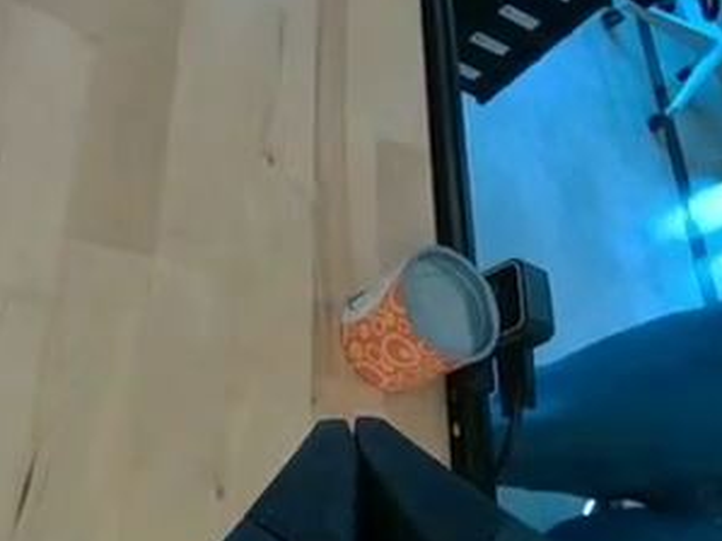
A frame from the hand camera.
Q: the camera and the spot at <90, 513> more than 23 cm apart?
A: Yep
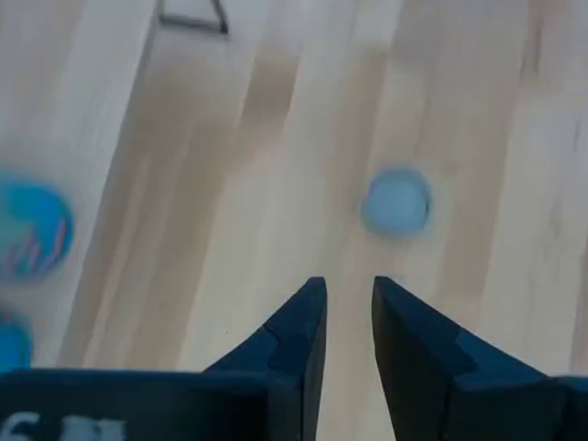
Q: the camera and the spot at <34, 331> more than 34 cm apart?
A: Nope
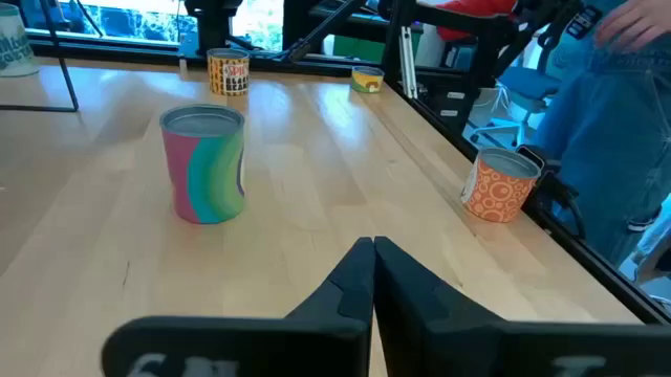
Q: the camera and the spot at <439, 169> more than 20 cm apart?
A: Yep
